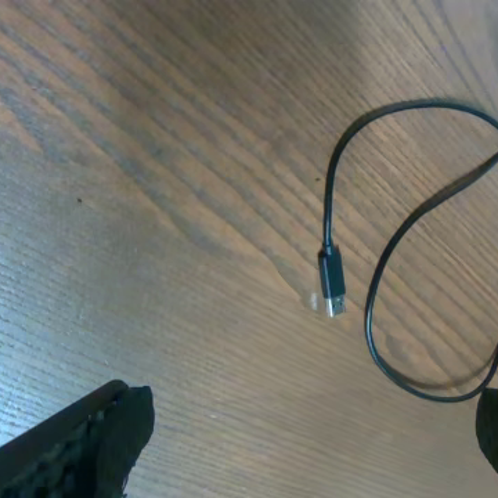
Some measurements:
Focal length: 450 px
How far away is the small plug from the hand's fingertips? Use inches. 7.6 in.
